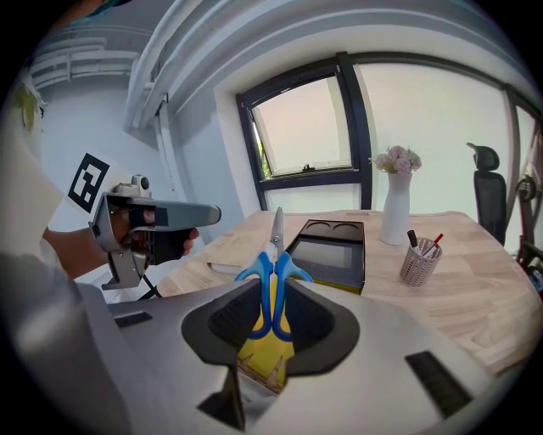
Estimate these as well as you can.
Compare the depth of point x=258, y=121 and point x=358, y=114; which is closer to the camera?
The nearer one is point x=358, y=114.

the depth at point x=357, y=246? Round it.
Its depth is about 30 centimeters.

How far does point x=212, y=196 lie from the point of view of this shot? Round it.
Estimated at 119 centimeters.

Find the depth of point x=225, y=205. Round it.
Roughly 114 centimeters from the viewpoint.

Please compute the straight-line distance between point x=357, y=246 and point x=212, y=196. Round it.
About 124 centimeters, straight-line.

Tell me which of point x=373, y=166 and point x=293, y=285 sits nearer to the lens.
Closer: point x=293, y=285

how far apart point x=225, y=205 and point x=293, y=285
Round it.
I get 115 centimeters.

